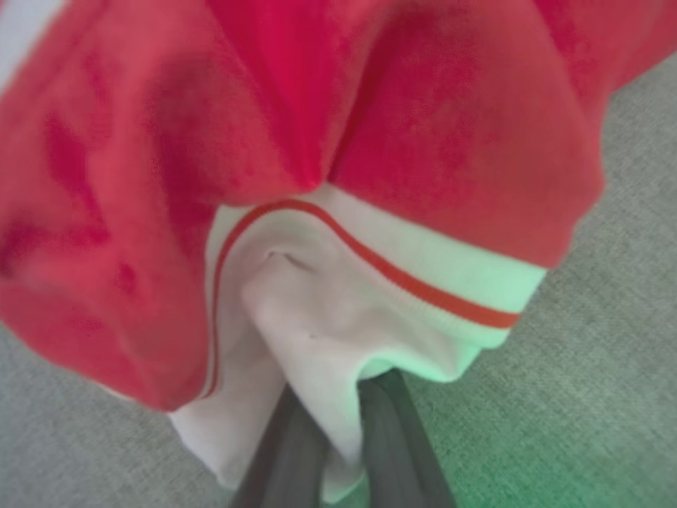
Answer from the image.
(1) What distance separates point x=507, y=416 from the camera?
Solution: ~3 in
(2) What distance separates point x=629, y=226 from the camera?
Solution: ~4 in
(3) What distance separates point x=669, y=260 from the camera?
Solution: ~4 in
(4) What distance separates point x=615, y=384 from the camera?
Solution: ~3 in
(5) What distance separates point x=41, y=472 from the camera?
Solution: ~4 in
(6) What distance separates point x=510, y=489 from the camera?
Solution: ~3 in
